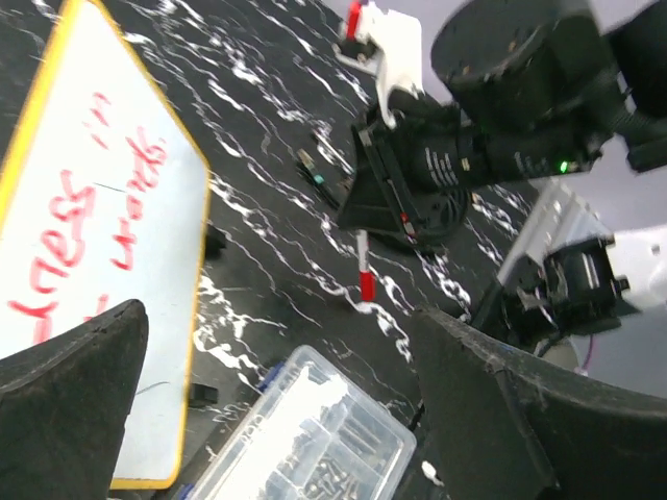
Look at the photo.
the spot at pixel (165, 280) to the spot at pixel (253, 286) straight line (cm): 12
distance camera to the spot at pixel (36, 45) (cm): 46
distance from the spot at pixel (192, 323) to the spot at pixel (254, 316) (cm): 7
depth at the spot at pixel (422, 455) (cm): 45
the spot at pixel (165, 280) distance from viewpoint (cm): 34
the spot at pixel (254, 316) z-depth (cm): 43
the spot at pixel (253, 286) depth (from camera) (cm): 45
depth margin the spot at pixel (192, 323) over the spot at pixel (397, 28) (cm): 8
